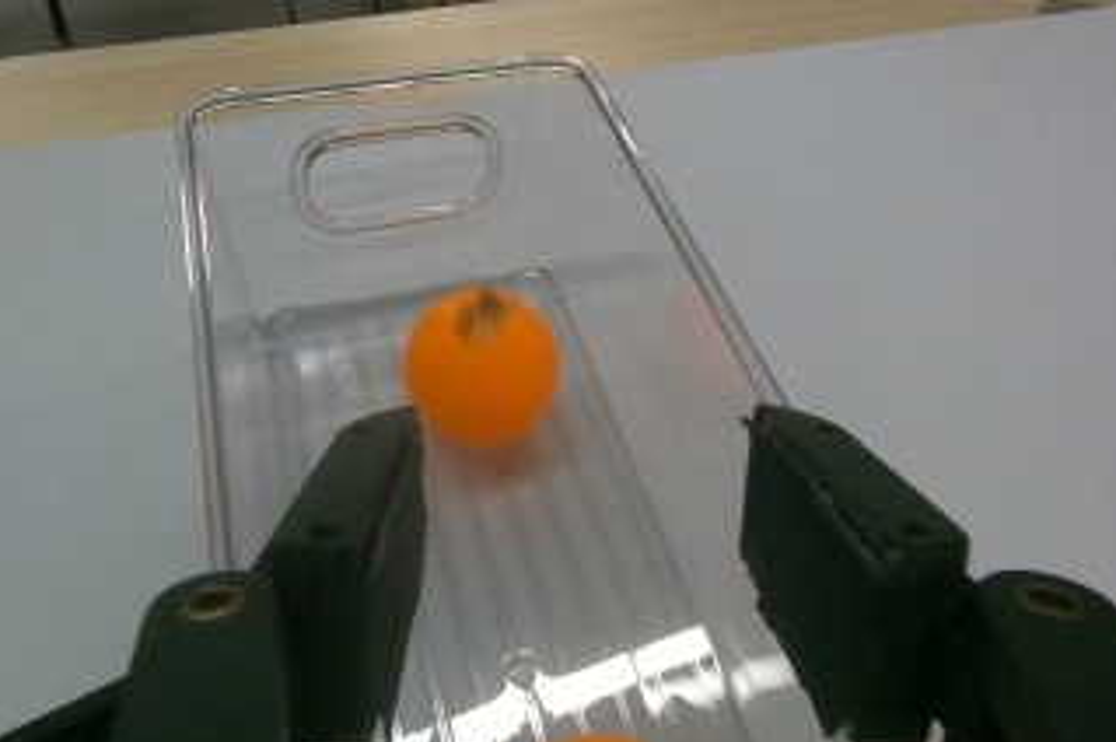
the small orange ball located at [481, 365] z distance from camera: 18.4 cm
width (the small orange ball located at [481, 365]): 3.9 cm
